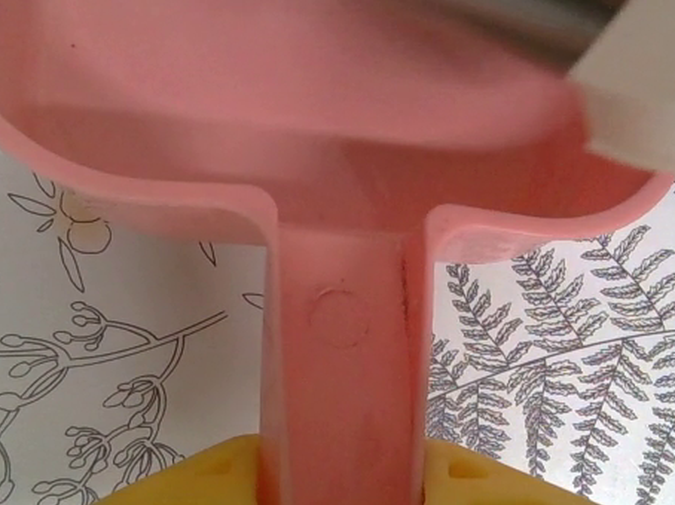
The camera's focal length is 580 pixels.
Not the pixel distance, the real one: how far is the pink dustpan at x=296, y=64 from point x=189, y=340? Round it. approximately 7cm
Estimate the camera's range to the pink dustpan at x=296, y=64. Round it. approximately 13cm
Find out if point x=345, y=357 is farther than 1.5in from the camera yes
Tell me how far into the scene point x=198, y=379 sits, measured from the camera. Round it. approximately 13cm
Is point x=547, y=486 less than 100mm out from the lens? yes
